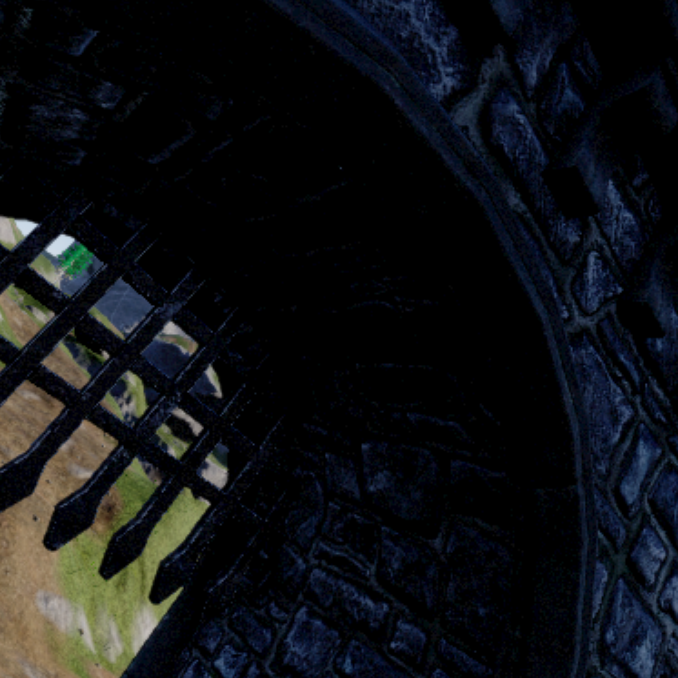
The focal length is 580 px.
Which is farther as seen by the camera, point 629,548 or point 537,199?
point 629,548

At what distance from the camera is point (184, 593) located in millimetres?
6152

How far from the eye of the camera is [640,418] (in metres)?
3.67

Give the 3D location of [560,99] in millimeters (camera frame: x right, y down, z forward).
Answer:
(1202, -1276, 3110)

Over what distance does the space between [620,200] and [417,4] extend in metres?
1.75

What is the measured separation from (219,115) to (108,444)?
3593 centimetres

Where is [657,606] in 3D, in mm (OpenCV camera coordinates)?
(2293, 1923, 3880)

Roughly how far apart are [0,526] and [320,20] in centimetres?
2002

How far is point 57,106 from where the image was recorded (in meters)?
3.14

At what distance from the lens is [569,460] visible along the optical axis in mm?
2887

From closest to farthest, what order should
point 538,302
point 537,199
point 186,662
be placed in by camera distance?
point 538,302, point 537,199, point 186,662

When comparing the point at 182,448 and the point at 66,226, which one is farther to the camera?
the point at 182,448

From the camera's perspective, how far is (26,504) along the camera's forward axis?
65.4ft

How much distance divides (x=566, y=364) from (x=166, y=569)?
3.84 meters

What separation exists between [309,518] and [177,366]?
2978 inches

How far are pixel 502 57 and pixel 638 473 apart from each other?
2696mm

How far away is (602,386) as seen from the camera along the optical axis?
3.41m

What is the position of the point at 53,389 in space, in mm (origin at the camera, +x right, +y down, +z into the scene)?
(-2102, 399, 4528)

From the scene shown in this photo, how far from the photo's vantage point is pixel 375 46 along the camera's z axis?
215cm

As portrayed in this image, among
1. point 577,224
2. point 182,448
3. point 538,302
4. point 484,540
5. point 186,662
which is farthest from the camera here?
point 182,448

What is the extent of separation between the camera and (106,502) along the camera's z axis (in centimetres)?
2701

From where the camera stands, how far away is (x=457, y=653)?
3.59m

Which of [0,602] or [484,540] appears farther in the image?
[0,602]
